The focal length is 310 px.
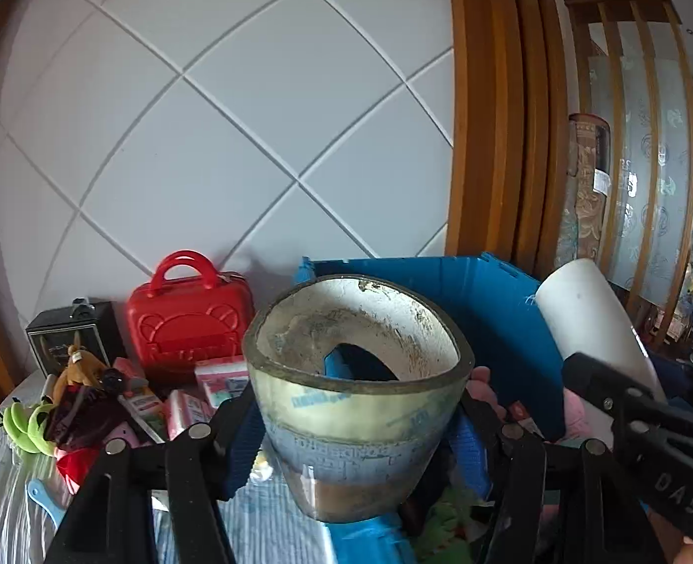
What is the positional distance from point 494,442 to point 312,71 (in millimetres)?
791

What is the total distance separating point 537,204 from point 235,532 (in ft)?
3.614

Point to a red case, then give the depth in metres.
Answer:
[187, 323], 0.554 metres

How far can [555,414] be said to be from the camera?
1.205 feet

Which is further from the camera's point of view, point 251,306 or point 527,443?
point 251,306

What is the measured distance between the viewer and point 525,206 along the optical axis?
0.810m

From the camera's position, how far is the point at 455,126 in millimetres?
723

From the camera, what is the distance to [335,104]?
0.666m

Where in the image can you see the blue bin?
(433,279)

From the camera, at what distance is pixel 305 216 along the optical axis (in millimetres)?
745

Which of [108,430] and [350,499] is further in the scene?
[108,430]

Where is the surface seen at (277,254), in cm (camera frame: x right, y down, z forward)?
(-17.4, -6.9, 75.4)

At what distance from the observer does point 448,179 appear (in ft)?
2.767

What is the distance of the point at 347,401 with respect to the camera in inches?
2.79

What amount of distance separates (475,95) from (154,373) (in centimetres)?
103.9

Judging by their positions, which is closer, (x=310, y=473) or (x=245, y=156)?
(x=310, y=473)

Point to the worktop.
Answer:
[1, 492]

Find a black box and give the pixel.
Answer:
(68, 335)

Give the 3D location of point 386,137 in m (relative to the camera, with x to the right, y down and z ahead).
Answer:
(0.102, -0.381, 0.739)

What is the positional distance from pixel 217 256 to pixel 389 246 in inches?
18.27

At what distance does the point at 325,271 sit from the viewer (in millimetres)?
550
